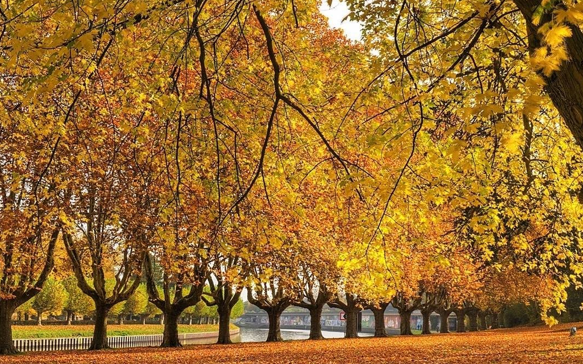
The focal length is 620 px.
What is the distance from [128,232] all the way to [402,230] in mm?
11600

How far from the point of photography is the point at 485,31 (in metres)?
5.91

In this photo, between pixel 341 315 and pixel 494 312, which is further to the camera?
pixel 341 315

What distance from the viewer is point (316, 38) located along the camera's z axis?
75.5ft

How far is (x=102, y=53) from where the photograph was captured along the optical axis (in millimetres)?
5075

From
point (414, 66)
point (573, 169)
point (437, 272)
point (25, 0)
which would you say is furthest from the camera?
point (437, 272)

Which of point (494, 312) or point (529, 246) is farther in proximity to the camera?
point (494, 312)

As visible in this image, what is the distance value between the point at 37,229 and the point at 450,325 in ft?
225

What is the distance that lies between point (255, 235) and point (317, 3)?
2989 millimetres

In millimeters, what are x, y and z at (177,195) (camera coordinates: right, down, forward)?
(-1004, 113, 5628)

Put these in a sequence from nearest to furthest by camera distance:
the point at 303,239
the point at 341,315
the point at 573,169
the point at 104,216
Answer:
the point at 573,169
the point at 303,239
the point at 104,216
the point at 341,315

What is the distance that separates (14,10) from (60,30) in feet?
2.44

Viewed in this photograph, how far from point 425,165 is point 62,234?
1481 cm

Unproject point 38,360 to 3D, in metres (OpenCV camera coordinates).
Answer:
(-6.70, 4.71, 17.57)

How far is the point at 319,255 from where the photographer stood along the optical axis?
55.5 feet

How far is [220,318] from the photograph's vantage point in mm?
28603

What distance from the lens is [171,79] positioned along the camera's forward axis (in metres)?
6.46

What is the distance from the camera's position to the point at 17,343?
27.2 metres

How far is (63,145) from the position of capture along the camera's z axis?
12.9 metres

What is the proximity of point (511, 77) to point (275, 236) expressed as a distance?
300 centimetres

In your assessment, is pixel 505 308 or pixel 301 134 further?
pixel 505 308

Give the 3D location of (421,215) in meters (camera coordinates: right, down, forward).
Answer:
(1.32, 0.34, 6.24)

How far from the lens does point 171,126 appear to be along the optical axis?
807cm
